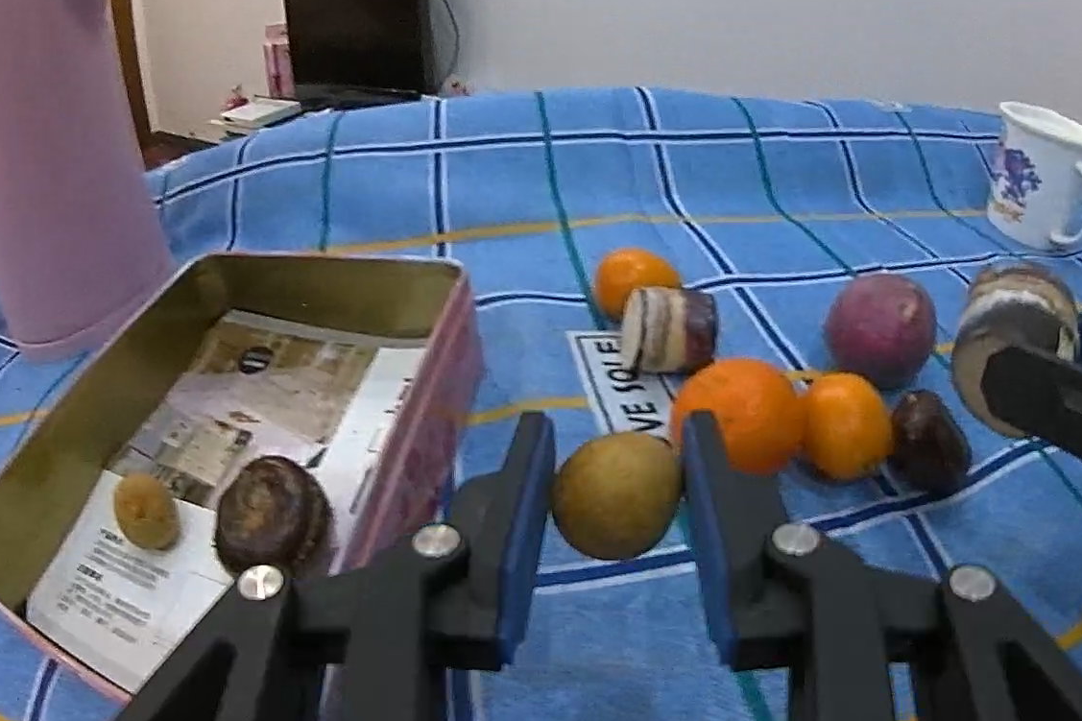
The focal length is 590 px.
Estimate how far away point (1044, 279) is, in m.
0.128
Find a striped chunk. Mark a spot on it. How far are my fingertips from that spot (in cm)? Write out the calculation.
Where the fingertips would meet: at (616, 435), depth ≈ 13.1 cm
Striped chunk: at (671, 328), depth ≈ 23.4 cm
Ahead = object depth - fingertip depth = 23.4 - 13.1 = 10.3 cm
Right of the fingertips ≈ 2.2 cm
Down from the fingertips ≈ -1.6 cm
Total distance = √(ahead² + right² + down²) = √(10.3² + 2.2² + (-1.6)²) = 10.7 cm
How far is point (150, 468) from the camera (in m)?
0.174
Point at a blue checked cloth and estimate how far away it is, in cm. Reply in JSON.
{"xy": [827, 162], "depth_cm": 42.7}
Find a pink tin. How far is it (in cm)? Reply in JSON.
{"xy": [450, 394], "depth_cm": 20.2}
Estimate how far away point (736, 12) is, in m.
1.300
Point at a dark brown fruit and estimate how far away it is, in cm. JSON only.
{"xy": [273, 515], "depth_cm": 14.2}
